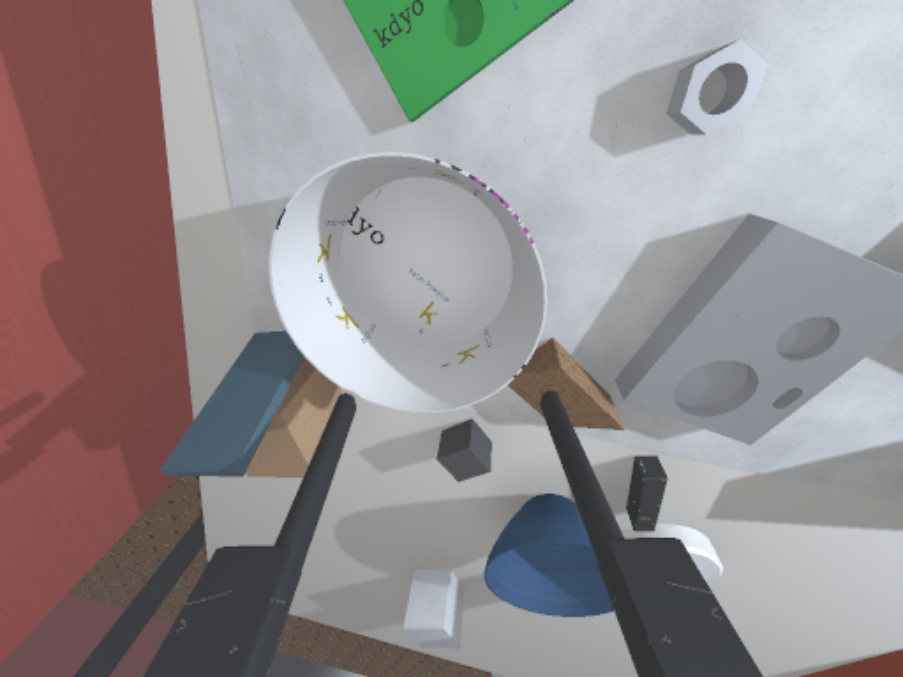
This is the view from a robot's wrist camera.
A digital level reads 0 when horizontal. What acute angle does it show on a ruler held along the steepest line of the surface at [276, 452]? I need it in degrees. 0
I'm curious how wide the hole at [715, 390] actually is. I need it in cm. 4.2
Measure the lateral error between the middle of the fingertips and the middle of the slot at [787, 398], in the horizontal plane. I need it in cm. 19.0
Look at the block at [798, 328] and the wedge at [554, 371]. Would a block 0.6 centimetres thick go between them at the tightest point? Yes.
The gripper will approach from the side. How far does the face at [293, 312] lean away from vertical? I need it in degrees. 7
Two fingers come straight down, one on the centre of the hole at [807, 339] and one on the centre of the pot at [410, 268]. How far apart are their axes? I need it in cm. 20.2
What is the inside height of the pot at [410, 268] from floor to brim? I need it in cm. 4.9
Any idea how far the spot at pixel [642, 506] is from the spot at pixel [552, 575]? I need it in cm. 10.9
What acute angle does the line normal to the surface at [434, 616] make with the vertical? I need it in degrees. 89
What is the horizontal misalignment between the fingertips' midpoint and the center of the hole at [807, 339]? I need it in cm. 17.6
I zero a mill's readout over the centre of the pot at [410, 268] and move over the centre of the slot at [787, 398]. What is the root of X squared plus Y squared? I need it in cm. 21.8
